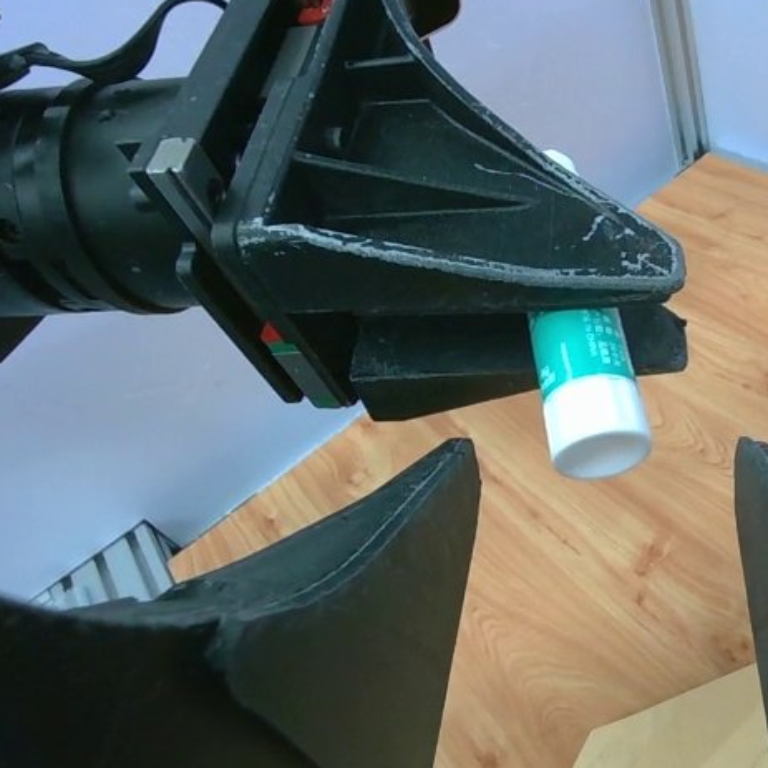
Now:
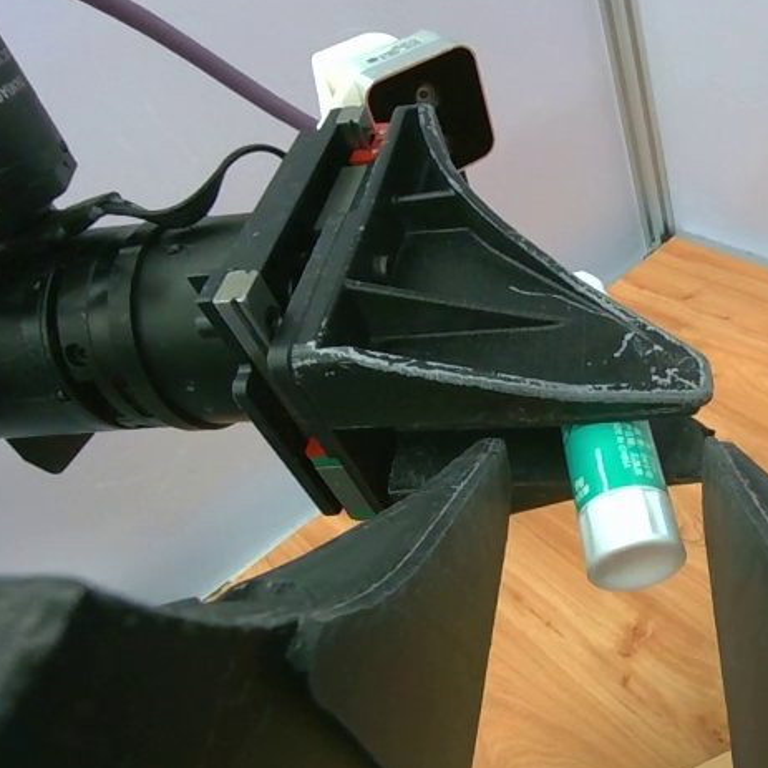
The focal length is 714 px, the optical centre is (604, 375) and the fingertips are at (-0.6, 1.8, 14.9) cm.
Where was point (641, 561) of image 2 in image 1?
[609, 451]
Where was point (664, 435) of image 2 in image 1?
[634, 323]
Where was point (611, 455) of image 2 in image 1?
[578, 343]
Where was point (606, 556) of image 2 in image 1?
[572, 445]
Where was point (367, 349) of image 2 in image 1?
[318, 227]
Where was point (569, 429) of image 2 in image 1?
[535, 316]
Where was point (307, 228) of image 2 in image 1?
[252, 94]
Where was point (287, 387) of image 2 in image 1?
[235, 267]
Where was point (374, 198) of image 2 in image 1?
[324, 62]
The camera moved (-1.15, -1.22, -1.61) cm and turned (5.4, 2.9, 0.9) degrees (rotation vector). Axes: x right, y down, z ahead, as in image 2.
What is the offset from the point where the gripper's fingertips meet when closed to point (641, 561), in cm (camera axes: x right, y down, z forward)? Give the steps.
Same point in image 1: (609, 451)
Lens distortion: small
Without the rotation = (609, 451) rotated by (-5.4, -2.9, -0.9) degrees = (574, 520)
Shift in x = 574 − 641 = -67 px
Pixels from centre = 574 − 604 = -30 px
Depth = (focal length × move right − pixels from centre × move ahead) / shift = (714 × (-1.15) − (-30) × (-1.61)) / (-67) = (-821.1 − 48.3) / (-67) = -869.4 / (-67) = 13.0 cm
Right of the camera = (x − centre x) × depth / focal length = (641 − 604) × 13.0 / 714 = 0.7 cm
Down from the camera = (y − centre y) × depth / focal length = (561 − 375) × 13.0 / 714 = 3.4 cm
From the fingertips = (right, down, depth) − fingertips = (0.7, 3.4, 13.0) − (-0.6, 1.8, 14.9) = (1.3, 1.6, -1.9) cm
Between the fingers? yes
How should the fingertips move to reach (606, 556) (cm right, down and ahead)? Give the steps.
Same point in image 1: (572, 445)
Lens distortion: small
Without the rotation = (572, 445) rotated by (-5.4, -2.9, -0.9) degrees = (537, 515)
Shift in x = 537 − 606 = -69 px
Pixels from centre = 537 − 604 = -67 px
Depth = (focal length × move right − pixels from centre × move ahead) / shift = (714 × (-1.15) − (-67) × (-1.61)) / (-69) = (-821.1 − 107.87) / (-69) = -928.97 / (-69) = 13.5 cm
Right of the camera = (x − centre x) × depth / focal length = (606 − 604) × 13.5 / 714 = 0.0 cm
Down from the camera = (y − centre y) × depth / focal length = (556 − 375) × 13.5 / 714 = 3.4 cm
From the fingertips = (right, down, depth) − fingertips = (0.0, 3.4, 13.5) − (-0.6, 1.8, 14.9) = (0.6, 1.6, -1.4) cm
Between the fingers? yes
